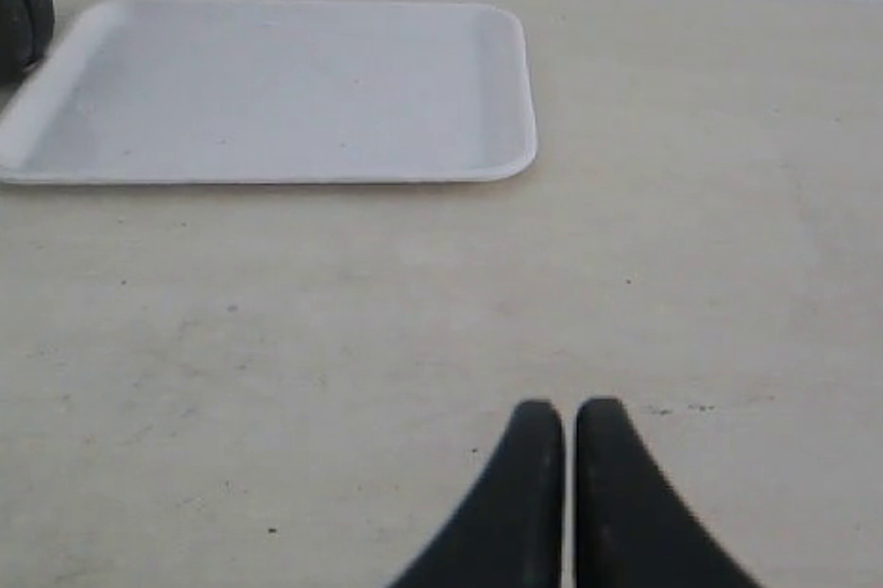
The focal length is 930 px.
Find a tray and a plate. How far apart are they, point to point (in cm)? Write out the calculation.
Tray: pixel (261, 93), depth ≈ 51.5 cm
Plate: pixel (299, 93), depth ≈ 51.8 cm
Offset across the image ≈ 2.0 cm
Depth offset = 51.8 − 51.5 = 0.3 cm
Straight-line distance = √(offset across the image² + depth offset²) = √(2.0² + 0.3²) = 2.0 cm
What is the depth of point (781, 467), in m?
0.330
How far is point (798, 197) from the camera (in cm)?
47.0
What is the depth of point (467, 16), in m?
0.612
